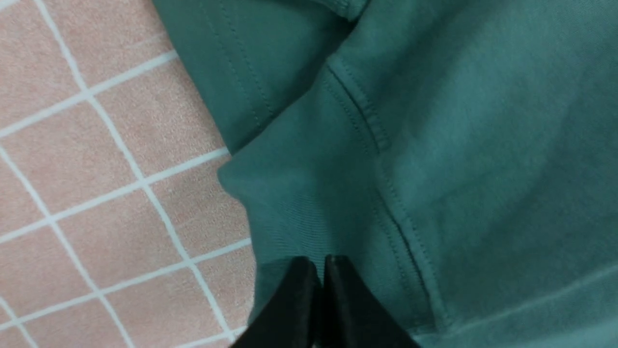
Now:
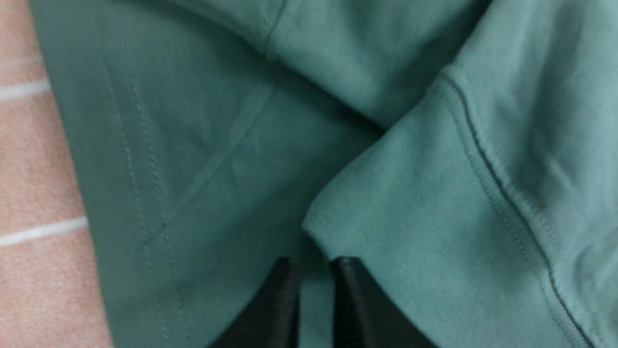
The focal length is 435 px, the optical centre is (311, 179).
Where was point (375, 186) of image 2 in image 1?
[454, 92]
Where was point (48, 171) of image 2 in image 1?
[198, 114]
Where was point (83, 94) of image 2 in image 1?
[209, 50]
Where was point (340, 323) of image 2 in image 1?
on the gripper
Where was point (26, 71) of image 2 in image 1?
[164, 40]
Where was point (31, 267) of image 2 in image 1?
[202, 183]
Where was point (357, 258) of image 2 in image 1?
on the gripper
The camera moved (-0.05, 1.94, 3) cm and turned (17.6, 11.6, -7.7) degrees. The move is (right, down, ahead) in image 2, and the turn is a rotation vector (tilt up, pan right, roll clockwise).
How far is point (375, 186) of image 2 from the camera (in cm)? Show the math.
In image 1: (454, 92)
Lens distortion: small
With the camera's turn undone = (454, 92) rotated by (-17.6, -11.6, 7.7) degrees = (361, 241)
Parallax in y = 241 − 186 = 55 px
Pixels from centre = 241 − 179 = 62 px
Depth = (focal length × move down − pixels from centre × move ahead) ÷ parallax = (435 × 1.94 − 62 × 3) ÷ 55 = (843.9 − 186) ÷ 55 = 657.9 ÷ 55 = 12.0 cm
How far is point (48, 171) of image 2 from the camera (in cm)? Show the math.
In image 1: (198, 114)
Lens distortion: small
With the camera's turn undone = (198, 114) rotated by (-17.6, -11.6, 7.7) degrees = (99, 227)
Parallax in y = 227 − 171 = 56 px
Pixels from centre = 227 − 179 = 48 px
Depth = (focal length × move down − pixels from centre × move ahead) ÷ parallax = (435 × 1.94 − 48 × 3) ÷ 56 = (843.9 − 144) ÷ 56 = 699.9 ÷ 56 = 12.5 cm
